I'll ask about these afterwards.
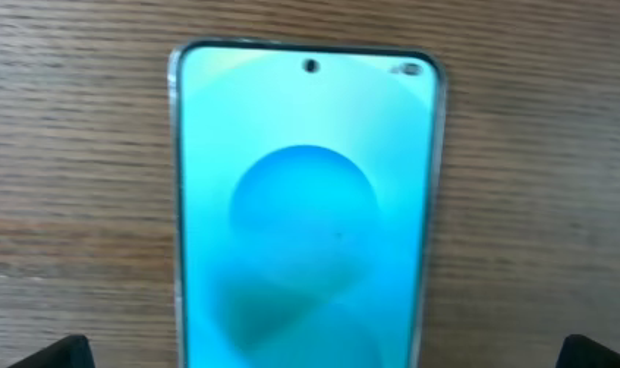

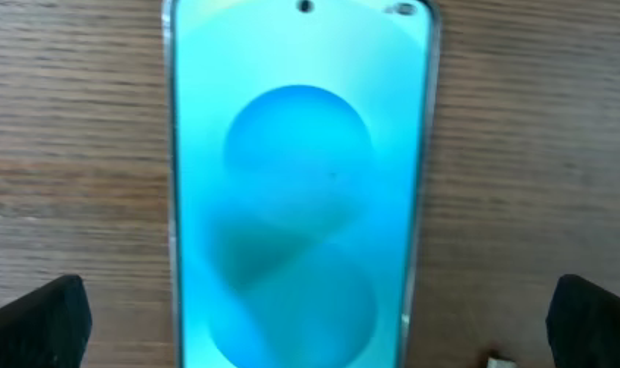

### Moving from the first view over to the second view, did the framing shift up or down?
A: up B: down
B

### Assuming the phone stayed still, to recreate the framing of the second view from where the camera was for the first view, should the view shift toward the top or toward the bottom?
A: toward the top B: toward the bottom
B

